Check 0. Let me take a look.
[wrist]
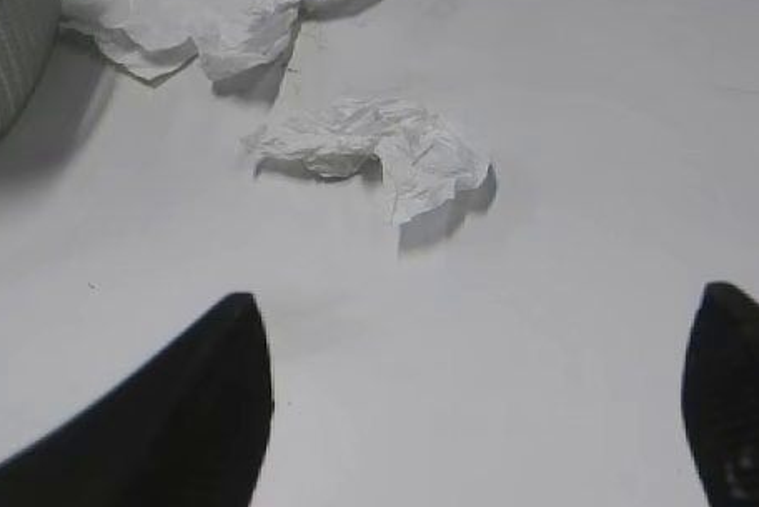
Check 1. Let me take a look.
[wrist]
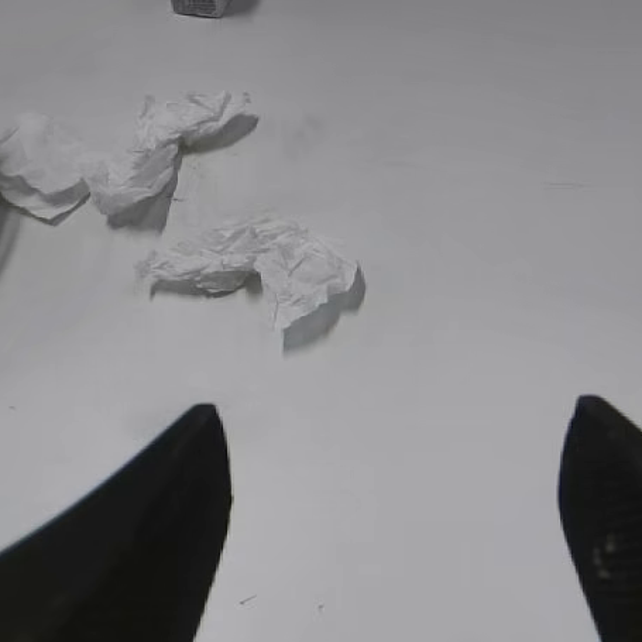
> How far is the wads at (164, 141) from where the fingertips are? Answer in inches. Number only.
15.3
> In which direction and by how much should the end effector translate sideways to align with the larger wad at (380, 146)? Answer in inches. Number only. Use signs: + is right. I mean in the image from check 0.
-1.8
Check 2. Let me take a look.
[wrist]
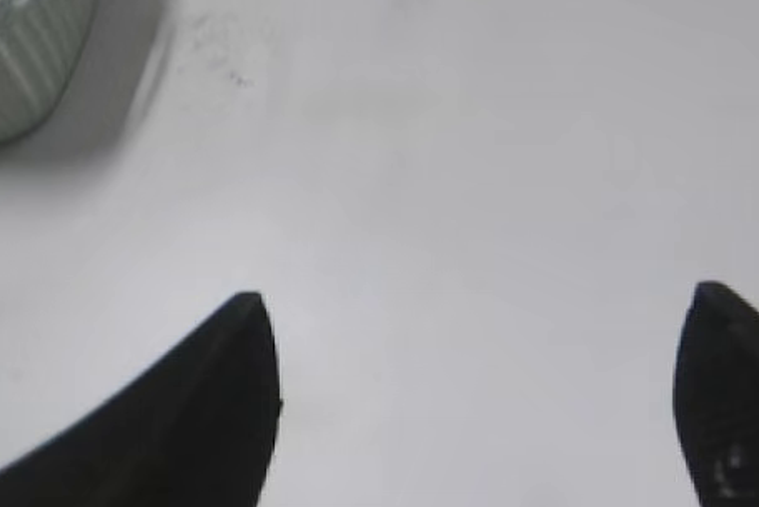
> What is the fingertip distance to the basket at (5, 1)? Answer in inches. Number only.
11.3
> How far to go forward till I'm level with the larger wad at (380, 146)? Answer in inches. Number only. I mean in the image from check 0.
10.6
